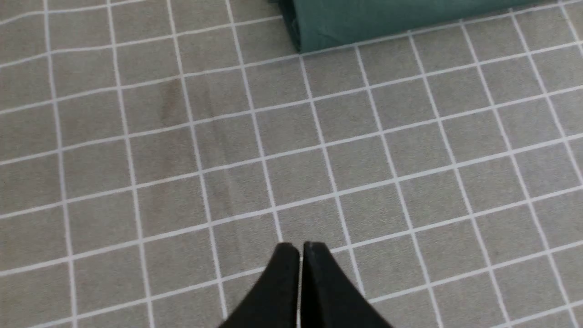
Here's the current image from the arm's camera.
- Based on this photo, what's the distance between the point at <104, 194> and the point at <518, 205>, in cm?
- 31.5 centimetres.
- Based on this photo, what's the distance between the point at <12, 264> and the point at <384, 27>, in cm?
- 32.8 centimetres.
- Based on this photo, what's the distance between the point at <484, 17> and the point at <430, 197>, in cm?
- 17.9 centimetres.
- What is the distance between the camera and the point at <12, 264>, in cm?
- 27.3 centimetres.
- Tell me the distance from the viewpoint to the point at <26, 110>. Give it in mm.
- 304 millimetres.
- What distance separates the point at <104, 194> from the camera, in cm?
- 29.3 centimetres.
